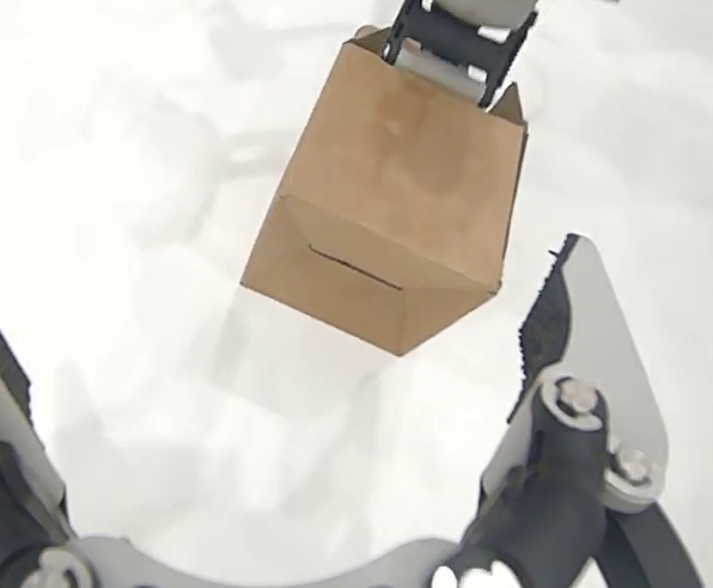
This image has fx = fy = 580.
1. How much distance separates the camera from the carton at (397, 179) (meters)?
Roughly 0.202 meters.
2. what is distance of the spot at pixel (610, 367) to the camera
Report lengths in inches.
About 3.9 inches.
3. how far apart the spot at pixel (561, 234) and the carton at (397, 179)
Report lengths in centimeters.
approx 16.2 centimeters
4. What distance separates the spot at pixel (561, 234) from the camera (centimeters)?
I'd say 33.2 centimeters.
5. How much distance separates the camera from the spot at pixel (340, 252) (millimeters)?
I'd say 208 millimeters.
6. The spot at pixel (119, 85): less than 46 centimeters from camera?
Yep
